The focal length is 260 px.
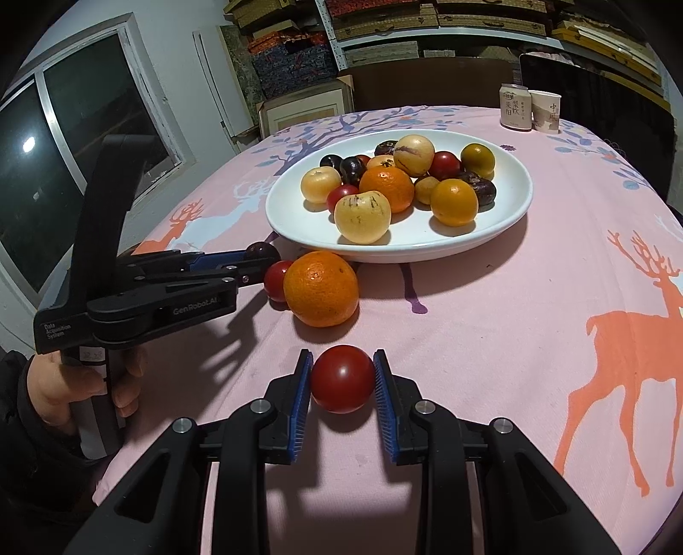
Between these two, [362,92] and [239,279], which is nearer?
[239,279]

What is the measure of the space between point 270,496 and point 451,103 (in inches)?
56.56

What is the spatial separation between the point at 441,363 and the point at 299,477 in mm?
97

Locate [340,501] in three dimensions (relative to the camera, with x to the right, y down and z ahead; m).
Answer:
(-0.002, 0.100, 0.096)

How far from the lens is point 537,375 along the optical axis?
10.9 cm

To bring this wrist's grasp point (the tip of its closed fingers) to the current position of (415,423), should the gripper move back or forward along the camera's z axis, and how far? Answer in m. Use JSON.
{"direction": "back", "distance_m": 0.056}

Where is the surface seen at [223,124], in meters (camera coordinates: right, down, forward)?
(-0.723, -1.010, 1.229)

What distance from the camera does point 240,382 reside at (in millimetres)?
155

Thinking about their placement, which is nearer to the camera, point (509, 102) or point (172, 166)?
point (509, 102)

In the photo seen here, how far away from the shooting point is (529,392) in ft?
0.345

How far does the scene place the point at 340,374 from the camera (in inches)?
4.11

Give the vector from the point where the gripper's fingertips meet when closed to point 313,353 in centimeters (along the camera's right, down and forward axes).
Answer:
(-1.9, 0.2, 2.9)

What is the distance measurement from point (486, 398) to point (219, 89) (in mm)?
1797

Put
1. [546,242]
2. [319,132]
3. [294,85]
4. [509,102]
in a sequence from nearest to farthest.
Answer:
[546,242] < [509,102] < [319,132] < [294,85]

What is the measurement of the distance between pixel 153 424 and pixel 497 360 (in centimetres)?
23.9

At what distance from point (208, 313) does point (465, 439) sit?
0.125 meters

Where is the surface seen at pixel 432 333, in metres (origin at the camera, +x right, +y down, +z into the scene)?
(0.052, 0.025, 0.147)

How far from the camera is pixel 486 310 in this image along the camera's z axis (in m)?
0.146

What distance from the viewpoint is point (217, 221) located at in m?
0.324

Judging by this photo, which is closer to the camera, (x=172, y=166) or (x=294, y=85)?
(x=172, y=166)

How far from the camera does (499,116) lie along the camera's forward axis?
0.396 metres

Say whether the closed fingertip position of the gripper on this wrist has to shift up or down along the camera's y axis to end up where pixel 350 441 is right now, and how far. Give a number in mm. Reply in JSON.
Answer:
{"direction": "down", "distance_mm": 39}

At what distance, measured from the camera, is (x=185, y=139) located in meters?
1.067

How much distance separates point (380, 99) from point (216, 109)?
94.8cm

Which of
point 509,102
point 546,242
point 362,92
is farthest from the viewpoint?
point 362,92

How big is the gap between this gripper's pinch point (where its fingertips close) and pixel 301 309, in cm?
4.1

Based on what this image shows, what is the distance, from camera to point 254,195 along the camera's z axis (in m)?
0.350
